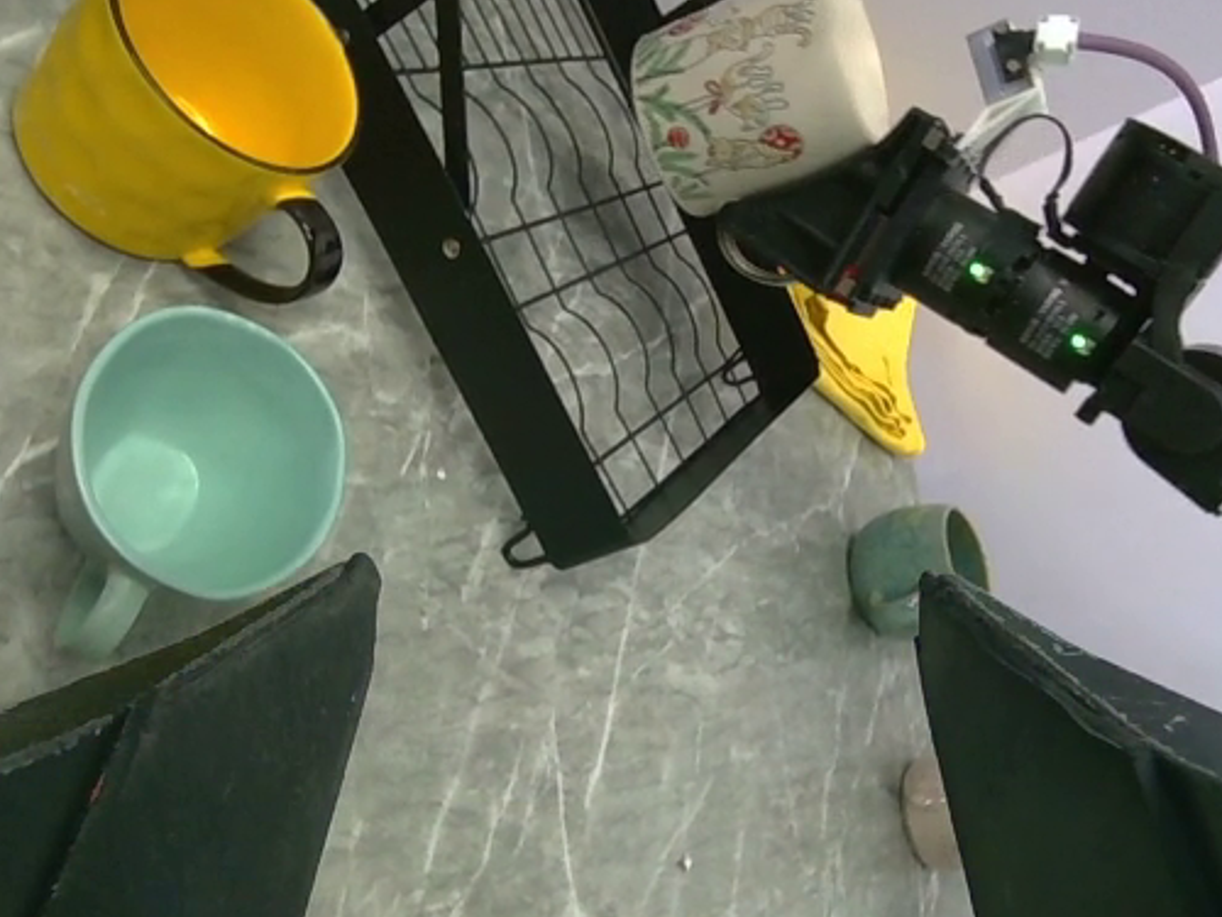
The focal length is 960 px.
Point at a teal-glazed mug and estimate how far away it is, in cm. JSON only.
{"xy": [201, 458], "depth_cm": 34.3}
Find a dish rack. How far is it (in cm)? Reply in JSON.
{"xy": [619, 365], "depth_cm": 58.4}
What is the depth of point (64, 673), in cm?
29.8
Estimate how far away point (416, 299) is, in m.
0.431
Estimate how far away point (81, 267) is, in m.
0.338
